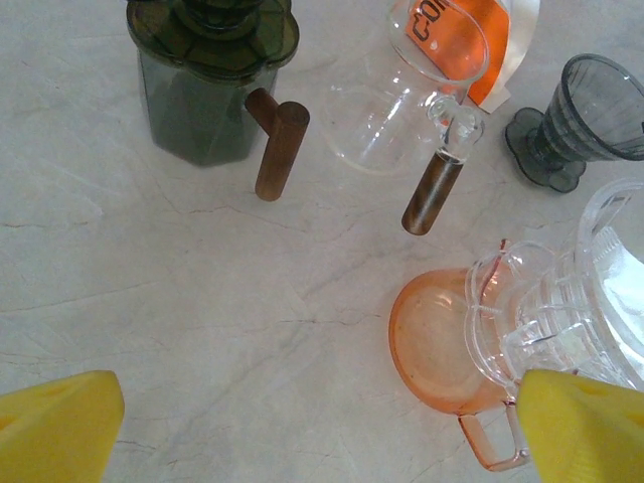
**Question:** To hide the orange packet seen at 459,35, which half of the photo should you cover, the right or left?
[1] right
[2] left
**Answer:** [1] right

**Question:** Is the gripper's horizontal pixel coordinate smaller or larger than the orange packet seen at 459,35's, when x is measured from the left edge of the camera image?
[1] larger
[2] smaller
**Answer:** [2] smaller

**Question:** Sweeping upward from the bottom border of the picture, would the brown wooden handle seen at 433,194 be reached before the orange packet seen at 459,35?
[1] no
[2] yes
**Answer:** [2] yes

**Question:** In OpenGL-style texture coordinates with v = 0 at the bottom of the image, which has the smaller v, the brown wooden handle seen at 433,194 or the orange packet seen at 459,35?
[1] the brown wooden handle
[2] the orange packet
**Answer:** [1] the brown wooden handle

